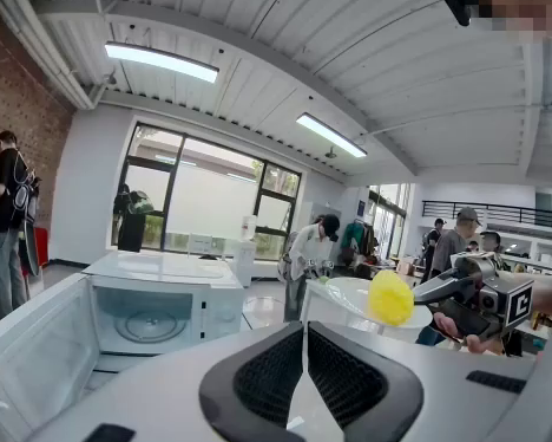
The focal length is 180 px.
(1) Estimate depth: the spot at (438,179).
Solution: ~2.411 m
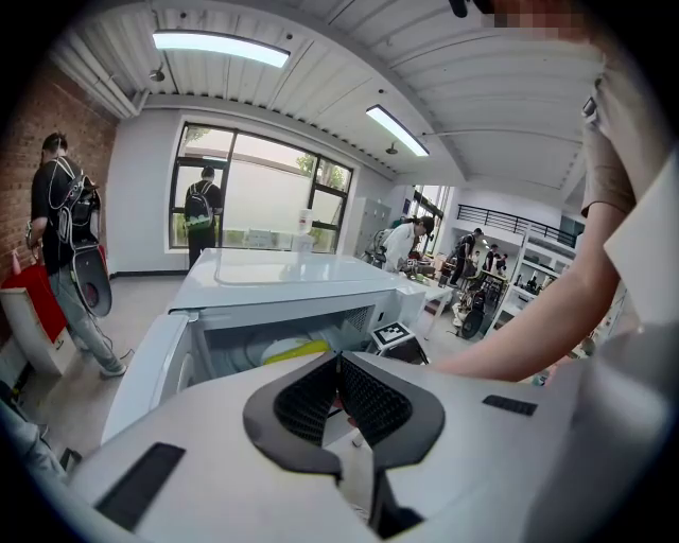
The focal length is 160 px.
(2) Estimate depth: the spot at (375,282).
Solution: ~0.332 m
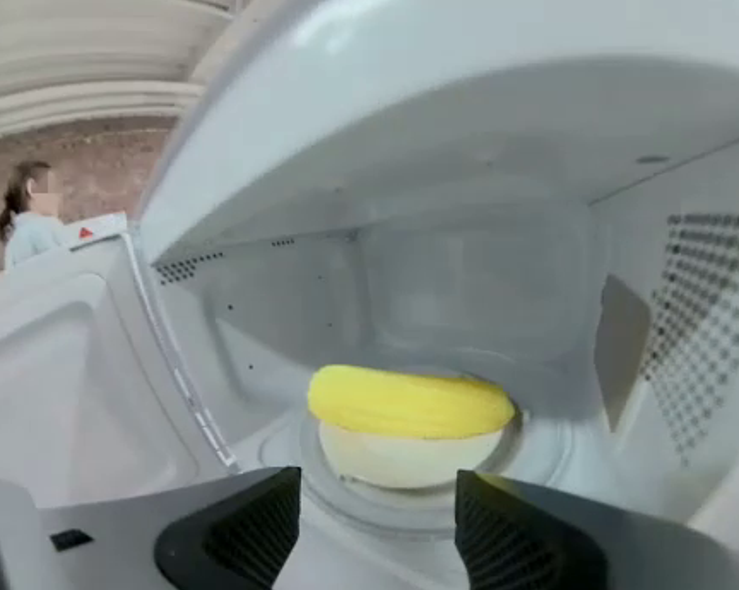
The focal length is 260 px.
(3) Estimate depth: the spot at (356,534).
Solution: ~0.119 m
